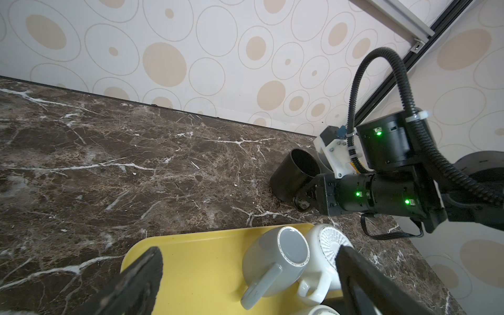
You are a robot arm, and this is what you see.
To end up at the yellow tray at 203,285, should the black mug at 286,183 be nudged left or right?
left

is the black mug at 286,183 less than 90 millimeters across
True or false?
true

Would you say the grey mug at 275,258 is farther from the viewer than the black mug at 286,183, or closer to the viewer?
closer

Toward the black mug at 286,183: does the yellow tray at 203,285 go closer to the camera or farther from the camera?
farther

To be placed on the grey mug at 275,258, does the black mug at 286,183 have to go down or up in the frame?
down

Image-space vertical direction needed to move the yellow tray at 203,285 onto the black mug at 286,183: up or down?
up

